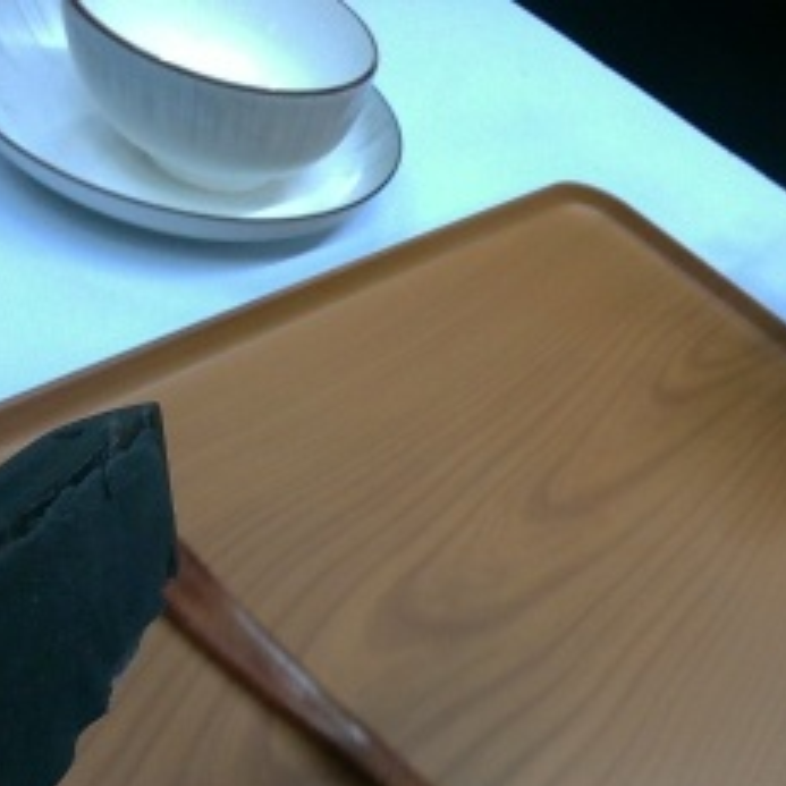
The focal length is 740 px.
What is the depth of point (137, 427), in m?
0.08
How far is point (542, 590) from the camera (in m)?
0.24
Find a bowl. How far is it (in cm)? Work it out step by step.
Location: (229, 103)
Opposite edges: (93, 95), (365, 95)
Size in the image = 365 - 93 = 272 px
True size ~ 9.7 cm
Depth = focal length * true size / size in the image = 740 * 9.7 / 272 = 26.4 cm
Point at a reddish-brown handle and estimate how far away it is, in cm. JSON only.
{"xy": [209, 614], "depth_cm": 19.5}
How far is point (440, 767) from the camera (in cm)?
19.0
